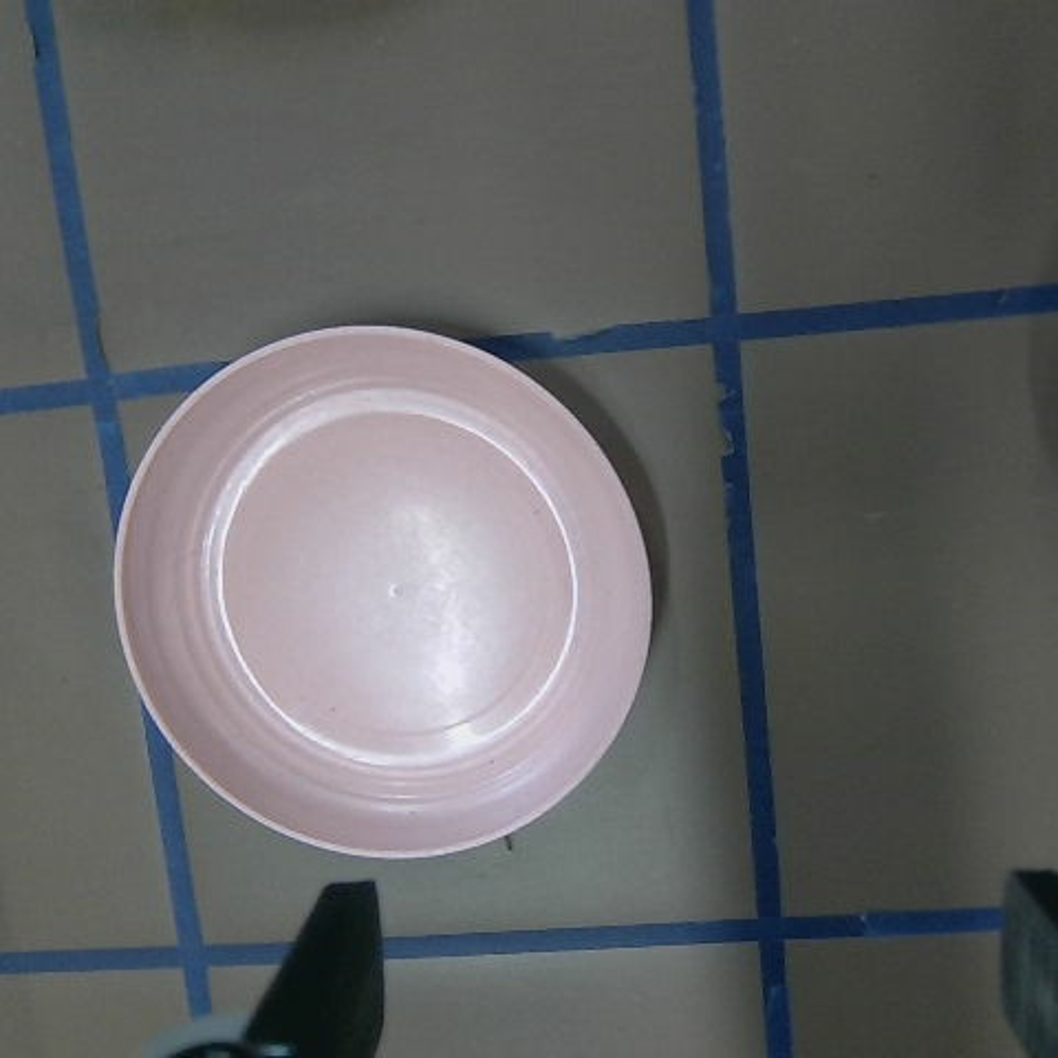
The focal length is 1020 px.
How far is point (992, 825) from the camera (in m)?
0.405
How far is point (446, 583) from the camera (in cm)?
40.2
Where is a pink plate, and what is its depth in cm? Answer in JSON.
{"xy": [382, 567], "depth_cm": 40.3}
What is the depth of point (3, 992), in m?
0.444
